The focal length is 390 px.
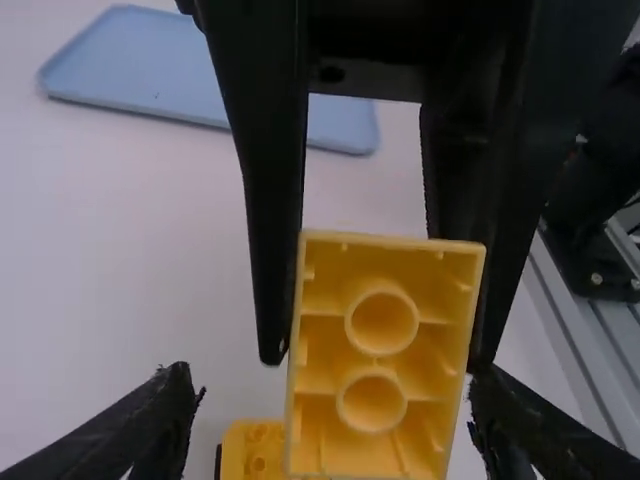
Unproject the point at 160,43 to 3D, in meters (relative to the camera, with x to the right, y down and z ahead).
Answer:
(-0.229, -0.272, 0.526)

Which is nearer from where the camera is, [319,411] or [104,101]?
[319,411]

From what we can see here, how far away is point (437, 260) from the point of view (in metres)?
0.068

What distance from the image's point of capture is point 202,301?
28.8 centimetres

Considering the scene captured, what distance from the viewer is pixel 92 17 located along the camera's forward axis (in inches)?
21.10

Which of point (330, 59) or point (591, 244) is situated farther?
point (591, 244)

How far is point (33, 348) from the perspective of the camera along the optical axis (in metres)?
0.239

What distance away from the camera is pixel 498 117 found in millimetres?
65

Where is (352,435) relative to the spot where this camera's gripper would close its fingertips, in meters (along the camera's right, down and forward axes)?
(0.004, 0.003, -0.018)

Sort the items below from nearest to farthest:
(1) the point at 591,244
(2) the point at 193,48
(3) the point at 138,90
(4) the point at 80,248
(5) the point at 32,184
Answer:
(4) the point at 80,248, (5) the point at 32,184, (1) the point at 591,244, (3) the point at 138,90, (2) the point at 193,48

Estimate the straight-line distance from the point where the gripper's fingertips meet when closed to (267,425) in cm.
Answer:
14.7

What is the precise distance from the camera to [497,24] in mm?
73

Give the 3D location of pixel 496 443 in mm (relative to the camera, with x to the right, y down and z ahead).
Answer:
(34, 40, 78)

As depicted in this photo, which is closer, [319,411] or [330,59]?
[319,411]

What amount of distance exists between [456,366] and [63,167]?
1.265ft

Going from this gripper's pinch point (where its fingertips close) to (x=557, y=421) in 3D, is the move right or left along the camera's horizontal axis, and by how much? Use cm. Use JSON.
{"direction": "right", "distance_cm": 3.8}

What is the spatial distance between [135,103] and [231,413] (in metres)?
0.339

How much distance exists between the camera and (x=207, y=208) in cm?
35.0

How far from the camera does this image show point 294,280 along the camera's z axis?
6.8 centimetres

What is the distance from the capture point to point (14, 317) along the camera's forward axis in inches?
9.78

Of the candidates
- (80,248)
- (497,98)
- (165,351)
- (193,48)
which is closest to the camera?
(497,98)

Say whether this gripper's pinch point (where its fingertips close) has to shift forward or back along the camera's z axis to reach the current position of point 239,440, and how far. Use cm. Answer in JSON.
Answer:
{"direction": "forward", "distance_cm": 11.0}

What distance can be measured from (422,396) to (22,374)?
256 mm

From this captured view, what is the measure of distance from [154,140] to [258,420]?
301 mm

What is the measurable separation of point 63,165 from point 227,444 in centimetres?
29.0

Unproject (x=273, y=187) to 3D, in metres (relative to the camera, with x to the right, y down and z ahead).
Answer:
(-0.009, -0.009, 0.063)
